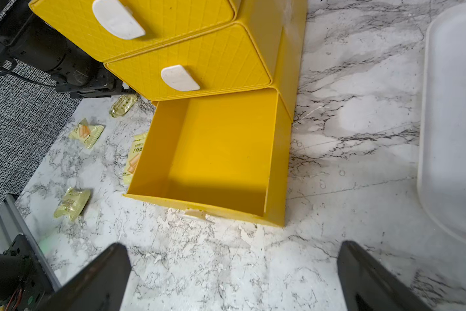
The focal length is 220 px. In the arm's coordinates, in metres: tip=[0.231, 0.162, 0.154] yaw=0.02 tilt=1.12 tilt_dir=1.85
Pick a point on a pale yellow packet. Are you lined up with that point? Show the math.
Pale yellow packet: pixel (133, 147)
Going straight down, the gripper lands at: (308, 276)
Gap right in the picture ≈ -0.286 m
Gap up in the picture ≈ 0.198 m
Picture right, in the arm's axes = (cos(yaw), sin(yaw)) = (cos(0.02), sin(0.02)) = (1.000, 0.020)
Picture up, in the arm's axes = (-sin(yaw), cos(yaw)) = (-0.020, 1.000)
Move = gap right × picture right + gap up × picture up = -0.286 × (1.000, 0.020) + 0.198 × (-0.020, 1.000) = (-0.290, 0.192) m
Target = tip + move = (0.231, 0.162) + (-0.290, 0.192) = (-0.059, 0.354) m
Length of the move = √((-0.290)² + 0.192²) = 0.348 m
Lined up (within 0.02 m)? 0.348 ≥ 0.02, so no
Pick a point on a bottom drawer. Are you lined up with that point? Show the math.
Bottom drawer: pixel (213, 166)
Going straight down, the gripper lands at: (308, 276)
Gap right in the picture ≈ -0.107 m
Gap up in the picture ≈ 0.124 m
Picture right, in the arm's axes = (cos(yaw), sin(yaw)) = (cos(0.02), sin(0.02)) = (1.000, 0.020)
Picture up, in the arm's axes = (-sin(yaw), cos(yaw)) = (-0.020, 1.000)
Move = gap right × picture right + gap up × picture up = -0.107 × (1.000, 0.020) + 0.124 × (-0.020, 1.000) = (-0.109, 0.122) m
Target = tip + move = (0.231, 0.162) + (-0.109, 0.122) = (0.122, 0.284) m
Length of the move = √((-0.109)² + 0.122²) = 0.164 m
Lined up (within 0.02 m)? 0.164 ≥ 0.02, so no
